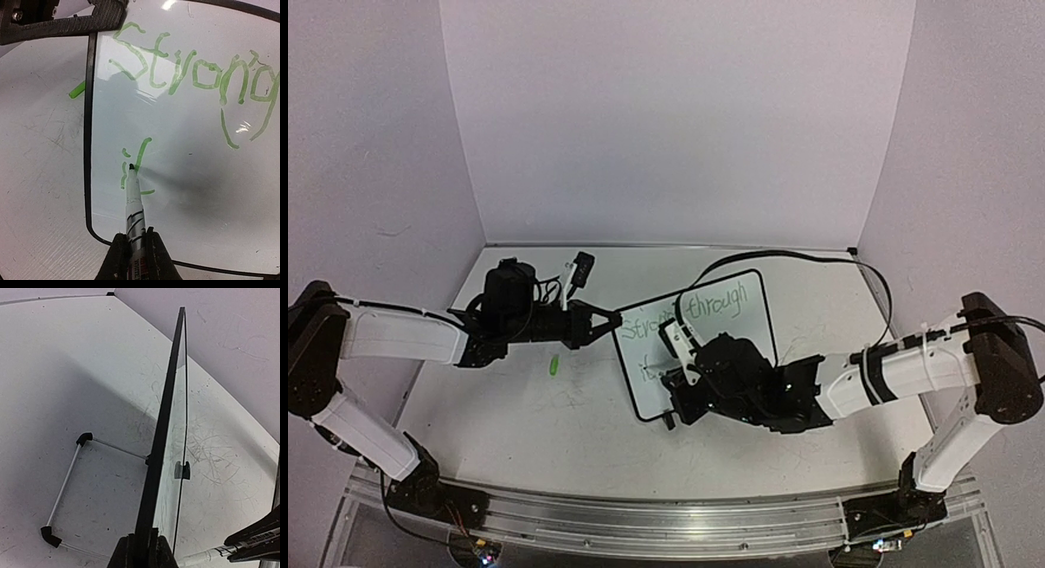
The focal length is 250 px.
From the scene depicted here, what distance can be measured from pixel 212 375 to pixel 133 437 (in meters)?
0.446

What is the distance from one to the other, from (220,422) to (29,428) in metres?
0.413

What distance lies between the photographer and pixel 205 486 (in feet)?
1.300

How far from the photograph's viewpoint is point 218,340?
2.196 ft

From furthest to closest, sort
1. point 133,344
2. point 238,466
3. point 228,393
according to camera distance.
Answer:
point 228,393
point 133,344
point 238,466

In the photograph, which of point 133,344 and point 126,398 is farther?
point 133,344

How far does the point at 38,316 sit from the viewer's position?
0.464 meters

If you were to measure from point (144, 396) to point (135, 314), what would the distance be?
38.2cm

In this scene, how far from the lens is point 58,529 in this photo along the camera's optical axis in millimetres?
243

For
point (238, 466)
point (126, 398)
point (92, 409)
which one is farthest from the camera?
point (238, 466)

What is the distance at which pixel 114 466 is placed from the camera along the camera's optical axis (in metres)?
0.334

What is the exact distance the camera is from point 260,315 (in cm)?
57.5

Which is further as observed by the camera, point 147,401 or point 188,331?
point 188,331

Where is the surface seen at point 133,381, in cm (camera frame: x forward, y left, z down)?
(47.9, 1.3, -9.1)

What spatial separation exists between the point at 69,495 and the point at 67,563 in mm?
80

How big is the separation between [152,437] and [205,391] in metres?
0.270

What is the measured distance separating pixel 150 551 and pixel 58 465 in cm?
24.0

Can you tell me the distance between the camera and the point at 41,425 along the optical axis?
1.030 feet

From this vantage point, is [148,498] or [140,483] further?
[140,483]

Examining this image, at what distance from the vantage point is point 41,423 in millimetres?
316

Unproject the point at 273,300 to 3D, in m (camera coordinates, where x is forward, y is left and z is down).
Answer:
(0.536, -0.363, -0.345)

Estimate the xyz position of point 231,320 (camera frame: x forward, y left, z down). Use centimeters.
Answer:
(62.4, -26.2, -30.7)

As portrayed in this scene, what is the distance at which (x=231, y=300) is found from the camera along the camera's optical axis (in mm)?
601
